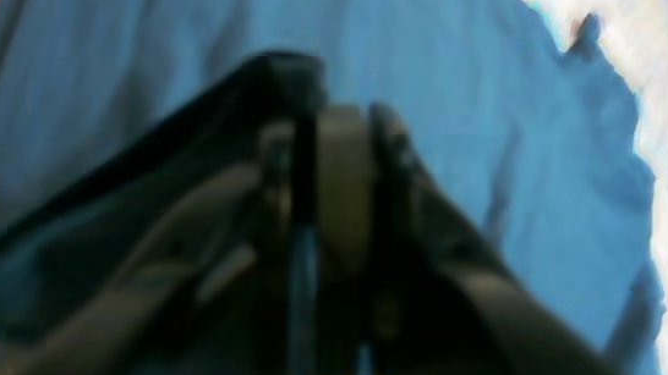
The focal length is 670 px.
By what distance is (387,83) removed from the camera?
37.1 cm

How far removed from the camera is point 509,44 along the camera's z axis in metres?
0.495

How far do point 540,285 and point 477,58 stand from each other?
0.167 m

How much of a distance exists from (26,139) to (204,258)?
0.157m

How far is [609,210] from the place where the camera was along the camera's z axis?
596mm

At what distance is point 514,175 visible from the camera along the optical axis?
468 millimetres

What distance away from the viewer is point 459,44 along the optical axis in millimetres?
438

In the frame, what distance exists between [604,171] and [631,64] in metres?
0.194

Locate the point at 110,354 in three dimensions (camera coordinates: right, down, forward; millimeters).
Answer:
(-23, 18, 69)

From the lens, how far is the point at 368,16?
1.197ft

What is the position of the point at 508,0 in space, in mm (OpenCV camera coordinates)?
(131, -141, 500)

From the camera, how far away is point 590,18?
24.79 inches

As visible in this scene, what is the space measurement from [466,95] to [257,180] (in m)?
0.355

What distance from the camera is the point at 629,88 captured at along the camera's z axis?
0.679 meters

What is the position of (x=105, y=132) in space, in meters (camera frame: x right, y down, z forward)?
(-0.081, -0.020, 0.237)

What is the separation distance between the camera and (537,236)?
483 millimetres
